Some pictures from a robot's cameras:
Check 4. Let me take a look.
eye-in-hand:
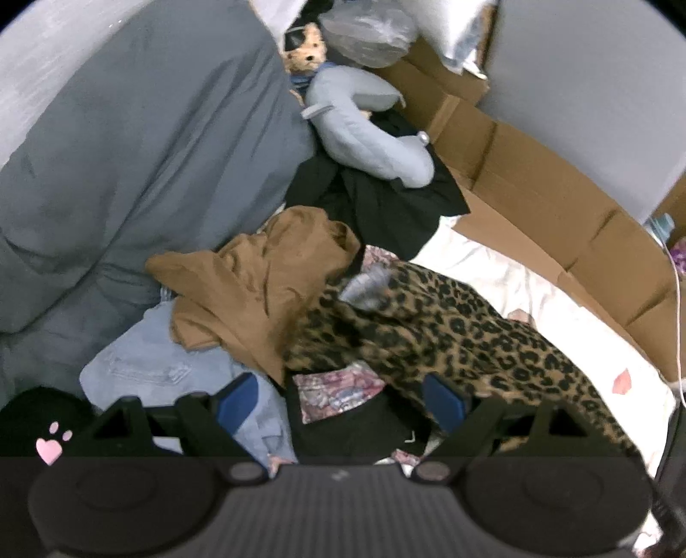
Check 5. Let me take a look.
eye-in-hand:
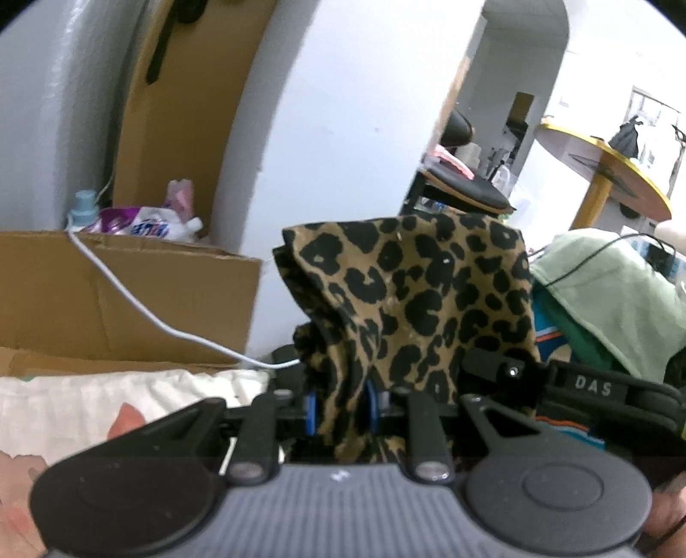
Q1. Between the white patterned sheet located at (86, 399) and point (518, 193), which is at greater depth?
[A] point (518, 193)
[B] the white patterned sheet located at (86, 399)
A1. A

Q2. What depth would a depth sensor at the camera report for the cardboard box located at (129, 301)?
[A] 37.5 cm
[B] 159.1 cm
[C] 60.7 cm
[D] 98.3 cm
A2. A

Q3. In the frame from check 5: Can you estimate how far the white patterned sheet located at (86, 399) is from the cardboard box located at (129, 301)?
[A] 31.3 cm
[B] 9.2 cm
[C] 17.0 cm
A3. C

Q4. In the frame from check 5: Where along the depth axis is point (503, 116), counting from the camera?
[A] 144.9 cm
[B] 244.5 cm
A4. B

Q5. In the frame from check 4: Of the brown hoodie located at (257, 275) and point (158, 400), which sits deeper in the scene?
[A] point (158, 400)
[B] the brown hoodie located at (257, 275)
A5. B

